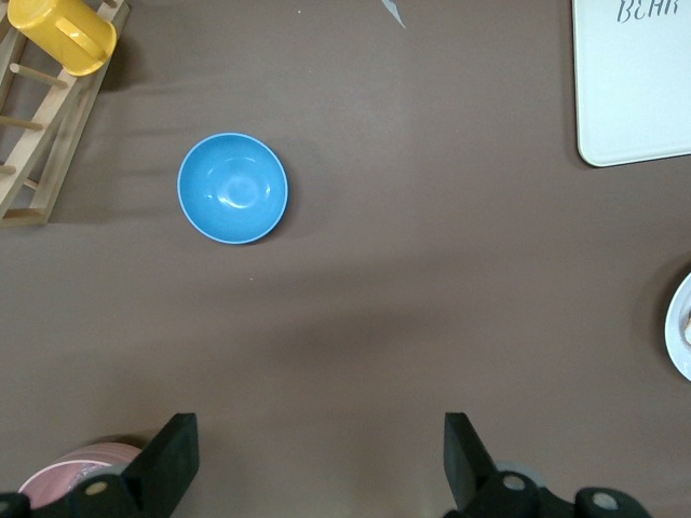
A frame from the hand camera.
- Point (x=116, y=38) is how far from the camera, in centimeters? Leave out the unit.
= 47.3
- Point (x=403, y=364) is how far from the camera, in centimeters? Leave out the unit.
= 61.8
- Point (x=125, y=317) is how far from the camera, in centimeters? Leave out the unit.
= 59.4
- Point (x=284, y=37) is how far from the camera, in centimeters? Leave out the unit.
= 53.2
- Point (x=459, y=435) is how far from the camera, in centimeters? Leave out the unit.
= 13.0
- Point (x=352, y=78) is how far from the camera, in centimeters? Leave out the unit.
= 54.3
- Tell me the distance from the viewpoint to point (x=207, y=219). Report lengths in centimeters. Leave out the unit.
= 54.0
